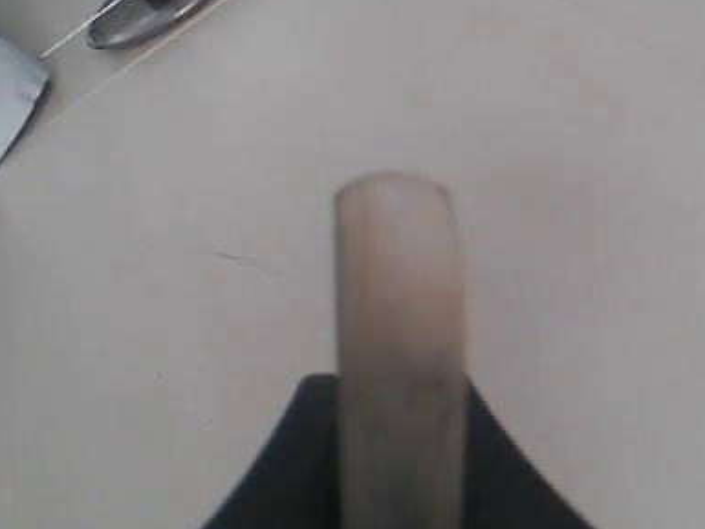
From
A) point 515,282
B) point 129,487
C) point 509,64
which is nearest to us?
point 515,282

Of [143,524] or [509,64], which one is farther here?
[509,64]

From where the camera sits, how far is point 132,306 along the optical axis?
549 millimetres

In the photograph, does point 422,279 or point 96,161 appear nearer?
point 422,279

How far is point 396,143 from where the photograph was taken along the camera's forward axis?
51.5 cm

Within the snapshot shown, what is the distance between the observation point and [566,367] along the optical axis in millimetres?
358

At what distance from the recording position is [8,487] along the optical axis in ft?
1.63

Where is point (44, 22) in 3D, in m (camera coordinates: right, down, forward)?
(-0.356, -0.280, 1.039)

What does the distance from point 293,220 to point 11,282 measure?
0.814ft

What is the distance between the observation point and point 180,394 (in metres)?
0.47

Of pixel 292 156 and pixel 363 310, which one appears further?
pixel 292 156

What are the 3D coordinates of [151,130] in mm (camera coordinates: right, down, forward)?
(-156, -104, 697)

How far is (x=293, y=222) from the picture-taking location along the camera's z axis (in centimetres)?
51.7

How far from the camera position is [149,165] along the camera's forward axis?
0.66m

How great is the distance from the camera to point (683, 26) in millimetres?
450

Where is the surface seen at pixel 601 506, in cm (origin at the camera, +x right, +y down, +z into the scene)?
(8.5, 8.2, 31.5)

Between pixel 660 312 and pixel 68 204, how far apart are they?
1.567ft

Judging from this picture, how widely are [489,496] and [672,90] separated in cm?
38.0

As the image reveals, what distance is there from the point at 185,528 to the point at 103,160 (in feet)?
1.24

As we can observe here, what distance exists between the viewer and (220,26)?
76.0 cm

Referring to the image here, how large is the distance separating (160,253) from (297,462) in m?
0.49

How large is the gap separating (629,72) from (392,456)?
1.340 feet

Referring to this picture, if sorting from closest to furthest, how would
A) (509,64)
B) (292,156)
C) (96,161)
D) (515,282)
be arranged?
(515,282)
(509,64)
(292,156)
(96,161)
